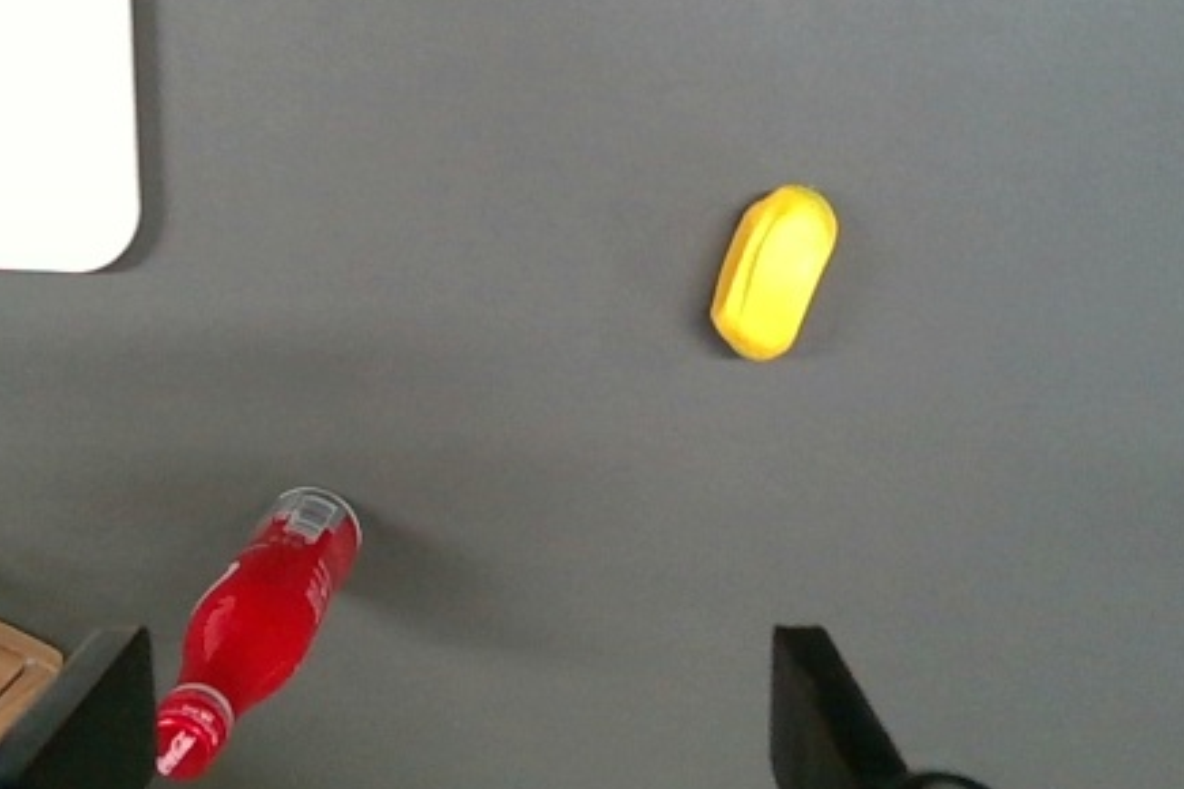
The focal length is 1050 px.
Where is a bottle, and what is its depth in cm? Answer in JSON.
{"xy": [251, 624], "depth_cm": 44.5}
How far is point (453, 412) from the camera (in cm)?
54.5
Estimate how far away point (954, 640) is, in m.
0.557
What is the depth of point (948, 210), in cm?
50.8
